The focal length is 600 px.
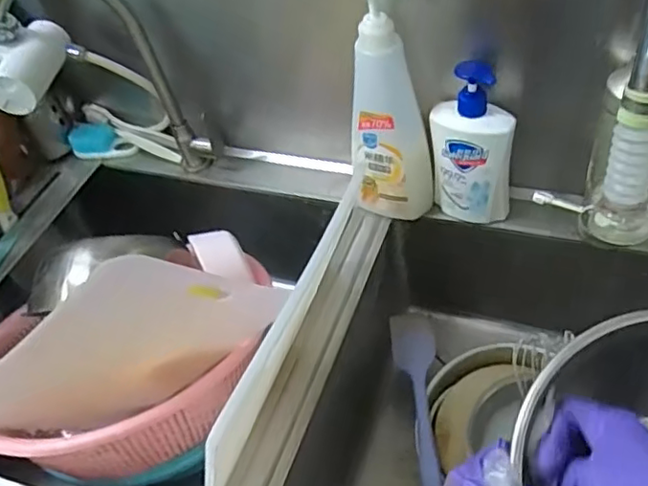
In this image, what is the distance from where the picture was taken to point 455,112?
0.625 metres

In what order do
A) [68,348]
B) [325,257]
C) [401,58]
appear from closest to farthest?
1. [68,348]
2. [401,58]
3. [325,257]

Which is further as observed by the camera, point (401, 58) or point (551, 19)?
point (551, 19)

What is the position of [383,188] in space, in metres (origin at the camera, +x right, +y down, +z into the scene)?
(0.071, -0.063, 0.700)

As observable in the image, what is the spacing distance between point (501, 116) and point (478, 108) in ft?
0.083

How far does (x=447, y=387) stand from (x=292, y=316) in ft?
0.743

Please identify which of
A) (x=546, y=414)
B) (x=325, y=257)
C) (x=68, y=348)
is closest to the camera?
(x=546, y=414)

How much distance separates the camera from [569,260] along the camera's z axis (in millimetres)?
710

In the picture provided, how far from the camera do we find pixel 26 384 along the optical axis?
56.3 centimetres

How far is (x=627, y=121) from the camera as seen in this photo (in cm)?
35.7

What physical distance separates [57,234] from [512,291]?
1.992 ft

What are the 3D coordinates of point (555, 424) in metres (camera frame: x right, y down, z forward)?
(0.153, 0.119, 0.384)

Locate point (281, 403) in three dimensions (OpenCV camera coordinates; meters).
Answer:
(-0.040, 0.157, 0.604)

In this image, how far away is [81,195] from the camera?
2.865ft

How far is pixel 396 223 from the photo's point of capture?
29.16 inches

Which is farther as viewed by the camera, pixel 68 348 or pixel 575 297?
pixel 575 297

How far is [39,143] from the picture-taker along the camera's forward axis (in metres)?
0.907

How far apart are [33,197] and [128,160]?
0.435 ft

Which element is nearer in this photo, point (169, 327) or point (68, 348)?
point (68, 348)

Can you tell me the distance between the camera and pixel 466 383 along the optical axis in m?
0.741

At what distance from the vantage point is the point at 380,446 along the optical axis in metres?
0.753

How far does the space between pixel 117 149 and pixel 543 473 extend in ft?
2.475

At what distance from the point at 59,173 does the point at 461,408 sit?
65.8cm
